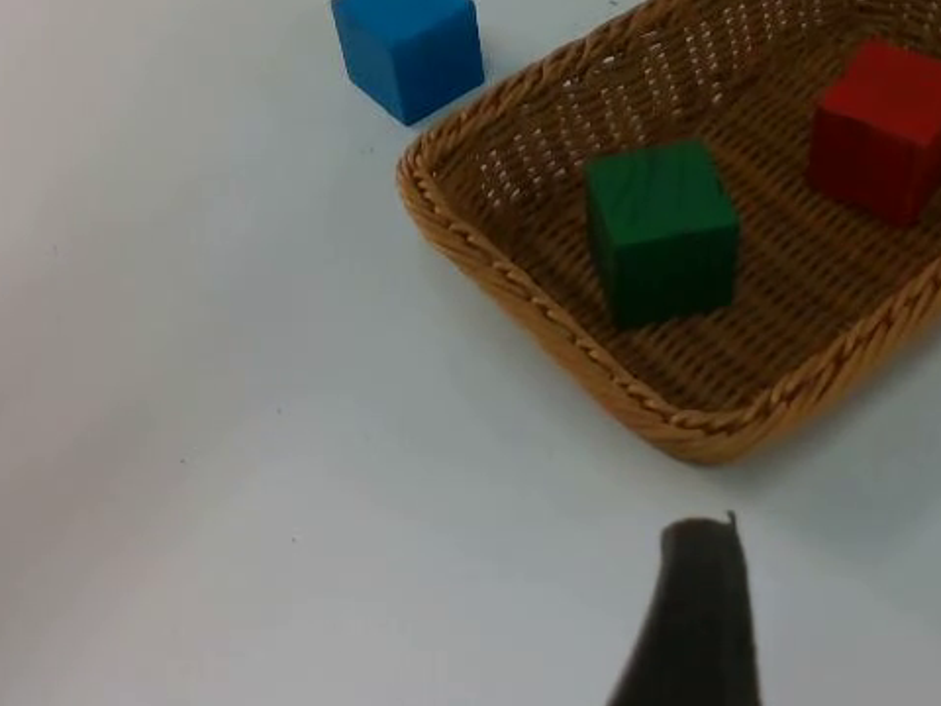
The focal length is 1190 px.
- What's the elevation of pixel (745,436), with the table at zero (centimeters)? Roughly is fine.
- approx. 6 centimeters
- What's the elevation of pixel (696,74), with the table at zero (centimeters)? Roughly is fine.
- approx. 3 centimeters
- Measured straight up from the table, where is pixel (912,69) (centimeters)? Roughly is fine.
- approx. 6 centimeters
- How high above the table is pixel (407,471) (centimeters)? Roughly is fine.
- approx. 0 centimeters
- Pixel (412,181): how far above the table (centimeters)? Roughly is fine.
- approx. 6 centimeters
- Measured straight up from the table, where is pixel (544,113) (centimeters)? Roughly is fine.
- approx. 5 centimeters
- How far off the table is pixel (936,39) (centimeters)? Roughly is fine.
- approx. 2 centimeters
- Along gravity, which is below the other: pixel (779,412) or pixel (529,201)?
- pixel (529,201)
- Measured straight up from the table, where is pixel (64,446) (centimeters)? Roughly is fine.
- approx. 0 centimeters
